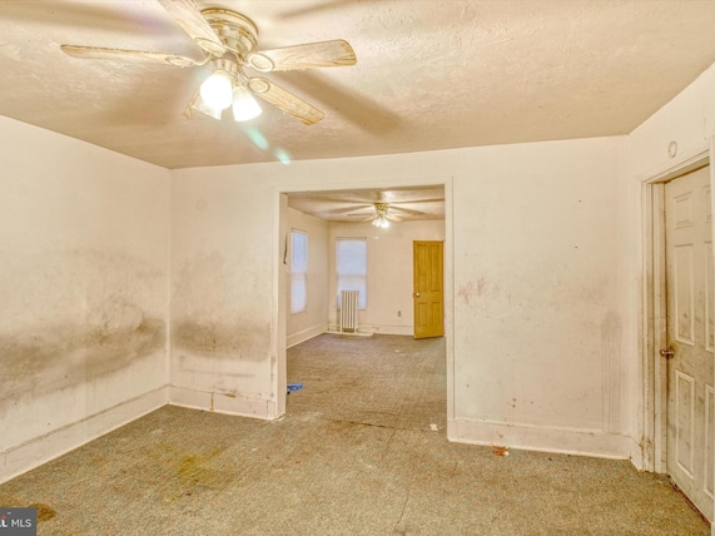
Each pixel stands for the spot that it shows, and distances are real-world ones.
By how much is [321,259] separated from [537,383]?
5.42 metres

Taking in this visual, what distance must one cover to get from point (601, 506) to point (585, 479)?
30cm

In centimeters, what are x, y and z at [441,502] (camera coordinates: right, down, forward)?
(50, 141, 231)

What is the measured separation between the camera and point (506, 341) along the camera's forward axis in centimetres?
307

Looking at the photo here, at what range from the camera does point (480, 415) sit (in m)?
3.11

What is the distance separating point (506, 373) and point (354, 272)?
526 cm

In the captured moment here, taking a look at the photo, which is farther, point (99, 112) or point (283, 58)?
point (99, 112)

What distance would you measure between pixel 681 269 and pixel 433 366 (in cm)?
338

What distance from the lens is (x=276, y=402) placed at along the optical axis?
3.53 m

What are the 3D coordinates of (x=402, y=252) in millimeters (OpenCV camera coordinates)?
(917, -324, 7842)

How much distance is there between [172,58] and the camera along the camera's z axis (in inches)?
55.4

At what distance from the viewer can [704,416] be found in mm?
2219

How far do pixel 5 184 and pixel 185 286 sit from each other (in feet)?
5.38

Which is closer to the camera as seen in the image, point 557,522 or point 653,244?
point 557,522

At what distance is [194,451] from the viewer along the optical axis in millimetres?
2881

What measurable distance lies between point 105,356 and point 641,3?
4.07 meters

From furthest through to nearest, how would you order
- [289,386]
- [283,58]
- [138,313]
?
[289,386]
[138,313]
[283,58]

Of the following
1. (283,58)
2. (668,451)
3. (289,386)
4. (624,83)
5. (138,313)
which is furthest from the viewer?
(289,386)

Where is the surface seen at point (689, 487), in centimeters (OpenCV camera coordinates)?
(200, 132, 234)

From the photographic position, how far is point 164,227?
3.84 metres

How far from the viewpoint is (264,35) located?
1.62m

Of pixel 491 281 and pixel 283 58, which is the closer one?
pixel 283 58

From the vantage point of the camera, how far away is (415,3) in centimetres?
145
